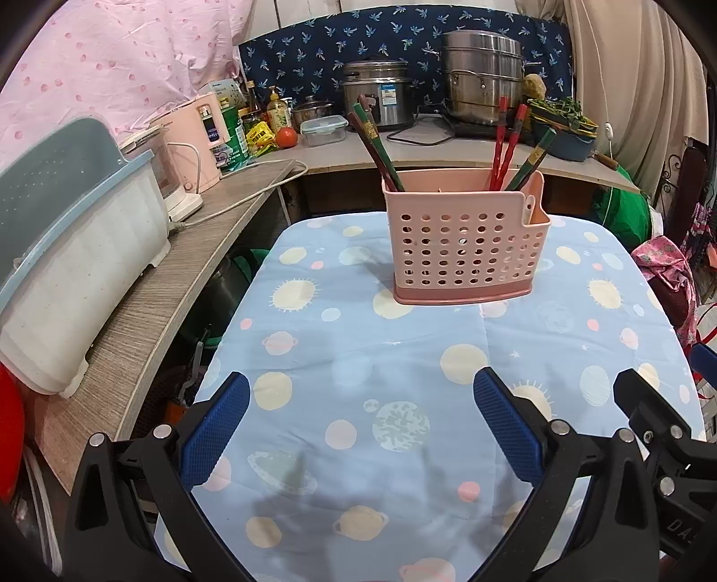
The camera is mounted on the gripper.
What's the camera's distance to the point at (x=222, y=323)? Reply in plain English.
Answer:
The distance from the camera to the point at (x=222, y=323) is 57.7 cm.
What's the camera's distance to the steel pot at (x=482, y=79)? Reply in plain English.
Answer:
The distance from the camera to the steel pot at (x=482, y=79) is 55.9 cm.
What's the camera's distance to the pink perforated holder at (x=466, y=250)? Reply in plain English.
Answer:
The distance from the camera to the pink perforated holder at (x=466, y=250) is 26.9 cm.
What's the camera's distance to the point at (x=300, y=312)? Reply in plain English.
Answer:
The distance from the camera to the point at (x=300, y=312) is 34.7 cm.
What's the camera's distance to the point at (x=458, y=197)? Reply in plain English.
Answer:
The distance from the camera to the point at (x=458, y=197) is 22.6 cm.
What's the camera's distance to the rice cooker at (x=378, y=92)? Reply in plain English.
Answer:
The distance from the camera to the rice cooker at (x=378, y=92) is 70.9 cm.
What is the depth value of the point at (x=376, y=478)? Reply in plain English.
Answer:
From the viewpoint of this photo, the point at (x=376, y=478) is 19.6 cm away.
